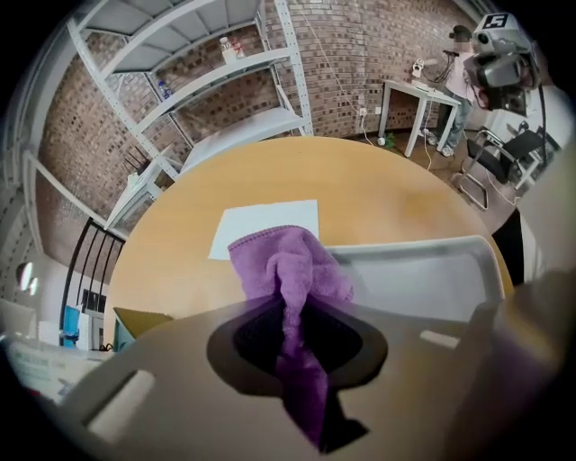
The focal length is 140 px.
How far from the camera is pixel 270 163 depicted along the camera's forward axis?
26.3cm

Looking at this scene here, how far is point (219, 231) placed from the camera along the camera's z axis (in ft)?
0.648

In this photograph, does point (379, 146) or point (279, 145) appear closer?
point (279, 145)

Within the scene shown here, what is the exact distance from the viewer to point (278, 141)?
0.305 meters

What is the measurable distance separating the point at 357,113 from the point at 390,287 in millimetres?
1818

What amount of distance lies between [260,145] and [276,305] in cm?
36.3

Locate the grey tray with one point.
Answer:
(423,279)

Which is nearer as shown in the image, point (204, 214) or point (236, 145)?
point (204, 214)

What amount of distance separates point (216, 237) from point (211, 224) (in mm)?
34

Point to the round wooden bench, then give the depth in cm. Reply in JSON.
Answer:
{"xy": [387, 185], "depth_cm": 17.4}

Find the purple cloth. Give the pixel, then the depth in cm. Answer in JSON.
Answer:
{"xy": [286, 266], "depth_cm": 9.6}

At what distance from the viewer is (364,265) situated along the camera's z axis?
11.6 centimetres

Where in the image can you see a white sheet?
(266,225)

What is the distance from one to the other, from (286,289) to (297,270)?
0.016 m

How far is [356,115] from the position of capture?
116.6 centimetres

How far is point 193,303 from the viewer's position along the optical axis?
14.4 centimetres

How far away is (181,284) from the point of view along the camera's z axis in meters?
0.163

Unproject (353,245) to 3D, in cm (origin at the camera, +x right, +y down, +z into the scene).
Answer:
(7.0, 1.9, 14.5)

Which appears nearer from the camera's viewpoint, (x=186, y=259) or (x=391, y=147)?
(x=186, y=259)

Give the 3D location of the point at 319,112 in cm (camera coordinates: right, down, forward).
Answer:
(29.0, -117.9, 110.7)

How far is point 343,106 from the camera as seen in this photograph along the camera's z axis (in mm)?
1080
